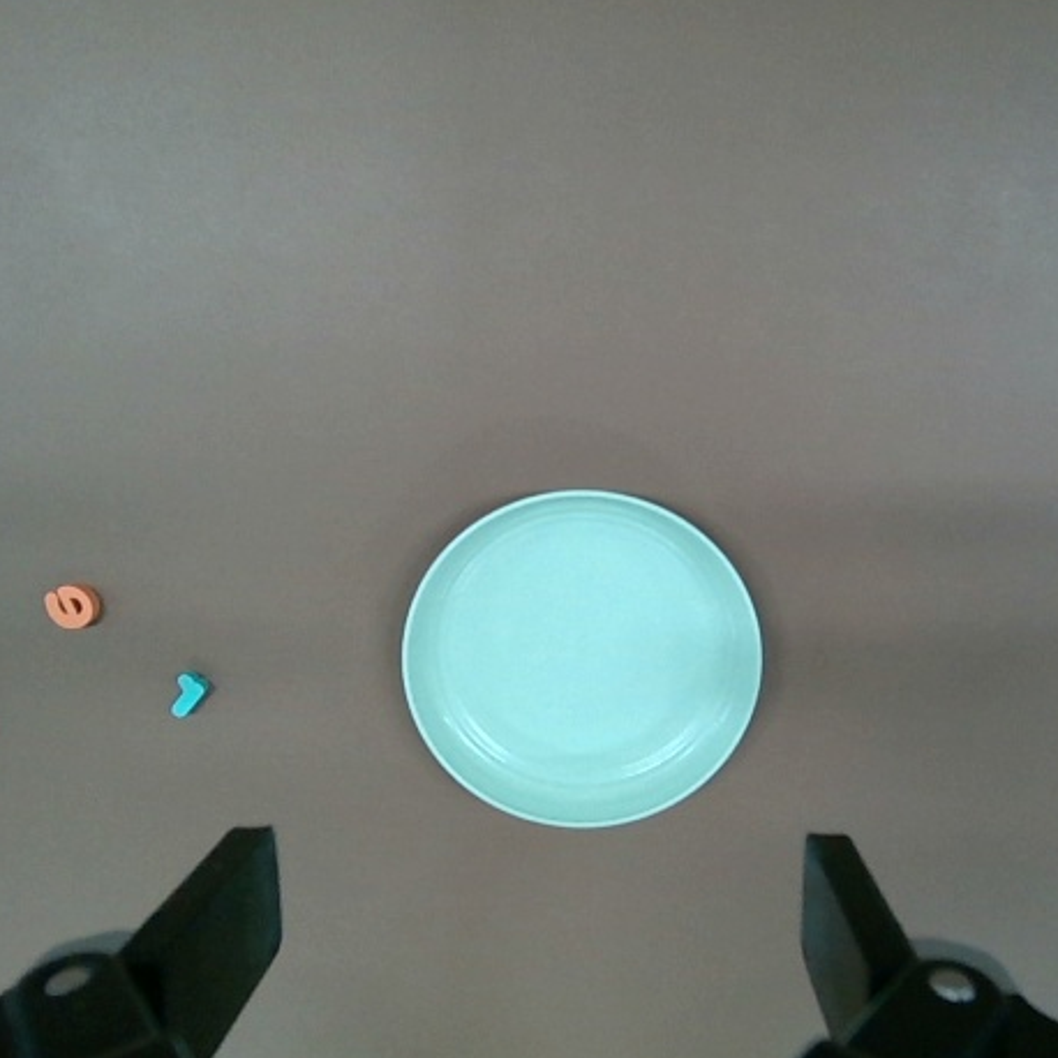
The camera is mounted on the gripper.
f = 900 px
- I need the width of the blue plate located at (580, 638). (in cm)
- 19.8 cm
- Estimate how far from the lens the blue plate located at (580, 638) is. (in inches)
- 20.2 in
